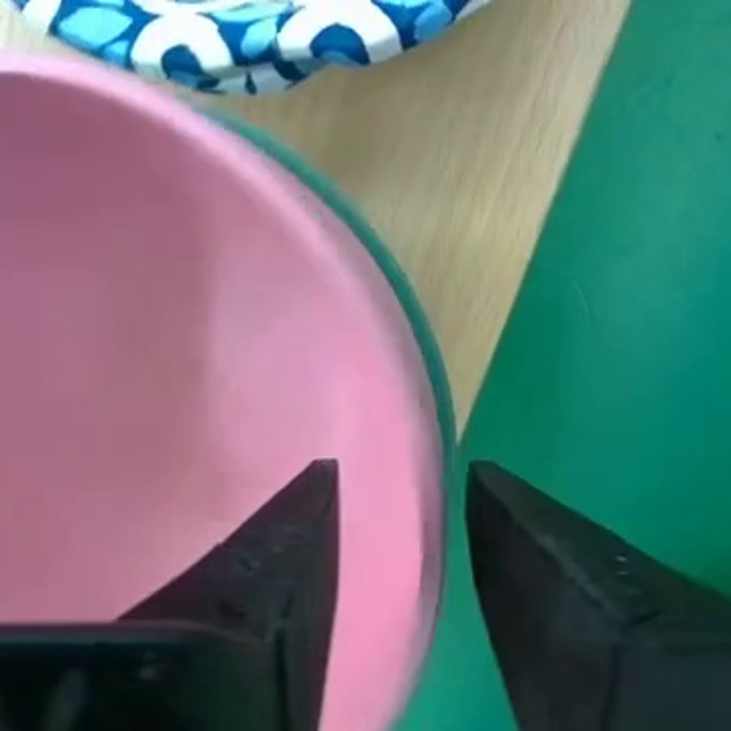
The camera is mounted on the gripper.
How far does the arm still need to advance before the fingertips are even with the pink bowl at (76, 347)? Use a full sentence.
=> In the pointing direction, the distance still to close between the jaws and the pink bowl at (76, 347) is 8.6 centimetres.
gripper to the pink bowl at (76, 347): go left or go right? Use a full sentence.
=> To grasp the pink bowl at (76, 347), the jaws have to slide left.
